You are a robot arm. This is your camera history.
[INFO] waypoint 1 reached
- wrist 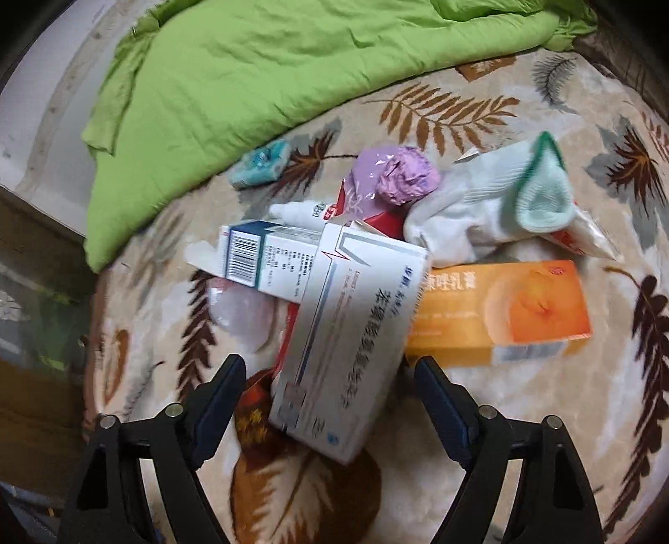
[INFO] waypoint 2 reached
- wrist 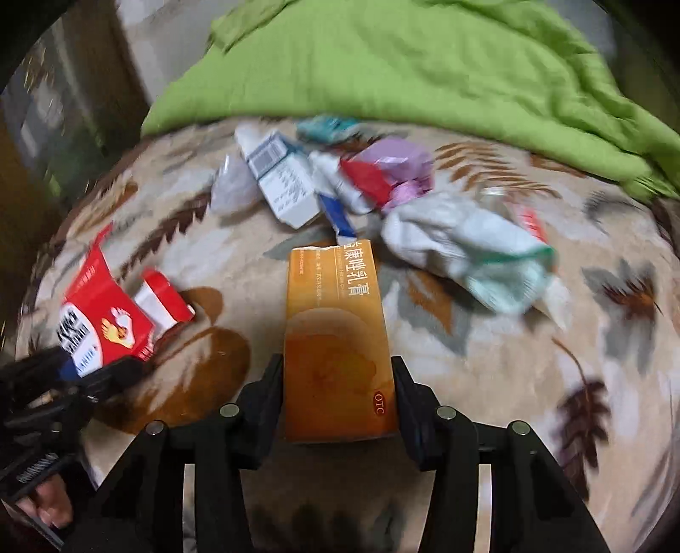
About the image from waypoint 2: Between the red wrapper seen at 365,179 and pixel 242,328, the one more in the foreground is pixel 242,328.
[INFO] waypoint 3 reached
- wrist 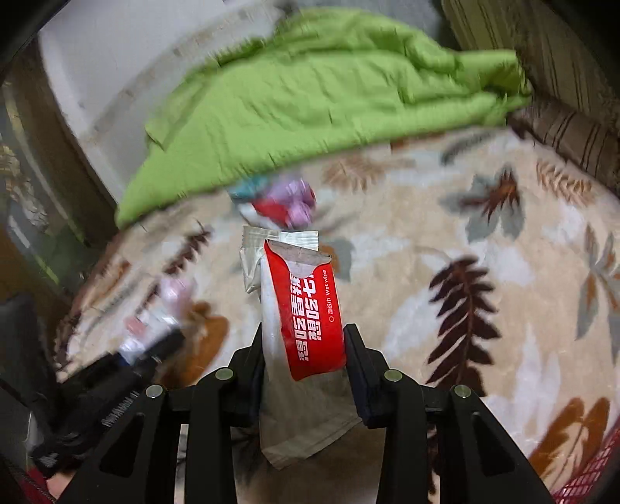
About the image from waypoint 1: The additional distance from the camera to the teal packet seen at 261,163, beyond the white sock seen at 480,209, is 0.156 m.
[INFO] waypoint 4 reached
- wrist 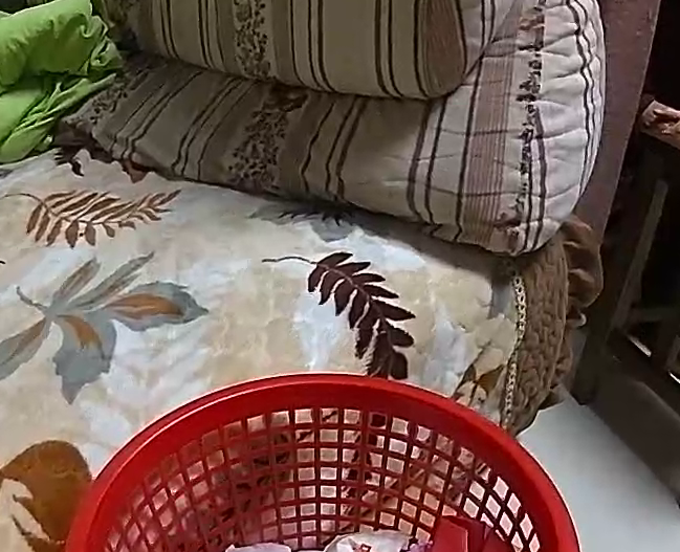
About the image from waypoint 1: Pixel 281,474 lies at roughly 0.143 m from the camera.
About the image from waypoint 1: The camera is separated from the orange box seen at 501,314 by 0.103 m.
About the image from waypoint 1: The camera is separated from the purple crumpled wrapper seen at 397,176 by 0.117 m.
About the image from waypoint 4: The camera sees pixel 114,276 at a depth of 0.446 m.
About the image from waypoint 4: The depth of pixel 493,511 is 0.288 m.
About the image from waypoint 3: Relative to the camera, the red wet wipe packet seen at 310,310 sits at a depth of 0.103 m.
